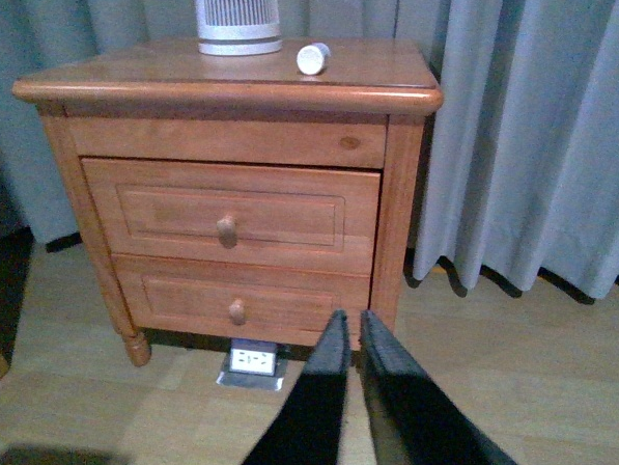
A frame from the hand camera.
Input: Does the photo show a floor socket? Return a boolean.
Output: True
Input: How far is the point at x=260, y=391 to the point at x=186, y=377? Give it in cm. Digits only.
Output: 14.0
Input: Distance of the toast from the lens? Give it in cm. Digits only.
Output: Toast not visible.
